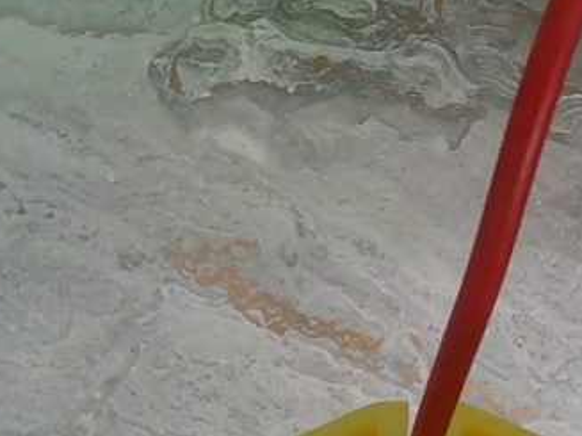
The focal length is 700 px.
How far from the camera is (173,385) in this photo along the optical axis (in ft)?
0.714

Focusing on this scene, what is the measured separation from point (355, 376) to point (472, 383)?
3.7 centimetres

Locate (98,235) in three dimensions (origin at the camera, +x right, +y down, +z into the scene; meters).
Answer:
(-0.057, 0.005, 0.223)

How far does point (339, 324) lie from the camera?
0.714 feet

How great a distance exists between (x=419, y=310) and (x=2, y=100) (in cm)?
14.4

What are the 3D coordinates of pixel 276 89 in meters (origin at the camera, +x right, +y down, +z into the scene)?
(-0.004, -0.041, 0.226)

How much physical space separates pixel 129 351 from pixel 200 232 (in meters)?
0.041

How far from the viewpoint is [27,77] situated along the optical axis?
0.753ft

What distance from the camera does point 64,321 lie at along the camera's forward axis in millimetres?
221

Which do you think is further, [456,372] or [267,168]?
[267,168]

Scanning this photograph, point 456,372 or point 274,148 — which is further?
point 274,148

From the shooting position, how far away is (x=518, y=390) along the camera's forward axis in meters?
0.213

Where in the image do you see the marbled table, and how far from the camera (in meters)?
[97,200], 0.225 meters

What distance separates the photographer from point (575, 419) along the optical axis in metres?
0.211

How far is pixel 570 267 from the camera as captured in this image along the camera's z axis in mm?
217

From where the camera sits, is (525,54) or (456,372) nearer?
(456,372)

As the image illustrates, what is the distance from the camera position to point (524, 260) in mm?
217

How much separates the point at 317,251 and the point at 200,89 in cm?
6.3
